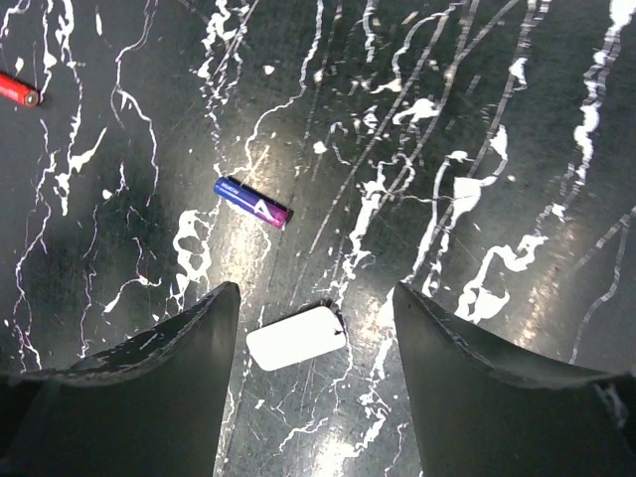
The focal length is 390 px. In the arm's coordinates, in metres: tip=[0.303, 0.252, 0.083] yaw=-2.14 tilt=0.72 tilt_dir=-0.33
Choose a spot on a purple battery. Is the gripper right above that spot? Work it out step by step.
Purple battery: at (226, 188)
Where the gripper would land: (345, 255)
Offset right in the image ≈ -0.064 m
Offset up in the image ≈ 0.037 m
Image right, in the arm's axes = (cos(yaw), sin(yaw)) = (cos(-2.14), sin(-2.14)) = (-0.539, -0.842)
Image up, in the arm's axes = (-sin(yaw), cos(yaw)) = (0.842, -0.539)
Move = offset right × image right + offset up × image up = -0.064 × (-0.539, -0.842) + 0.037 × (0.842, -0.539) = (0.066, 0.034) m
New position = tip + move = (0.303, 0.252) + (0.066, 0.034) = (0.369, 0.286) m
Distance to move = √(0.066² + 0.034²) = 0.074 m
Lined up (within 0.02 m)? 0.074 ≥ 0.02, so no
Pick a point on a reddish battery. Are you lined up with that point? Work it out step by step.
Reddish battery: at (23, 98)
Where the gripper would land: (345, 255)
Offset right in the image ≈ -0.186 m
Offset up in the image ≈ 0.089 m
Image right, in the arm's axes = (cos(yaw), sin(yaw)) = (cos(-2.14), sin(-2.14)) = (-0.539, -0.842)
Image up, in the arm's axes = (-sin(yaw), cos(yaw)) = (0.842, -0.539)
Move = offset right × image right + offset up × image up = -0.186 × (-0.539, -0.842) + 0.089 × (0.842, -0.539) = (0.175, 0.109) m
New position = tip + move = (0.303, 0.252) + (0.175, 0.109) = (0.478, 0.361) m
Distance to move = √(0.175² + 0.109²) = 0.206 m
Lined up (within 0.02 m)? 0.206 ≥ 0.02, so no
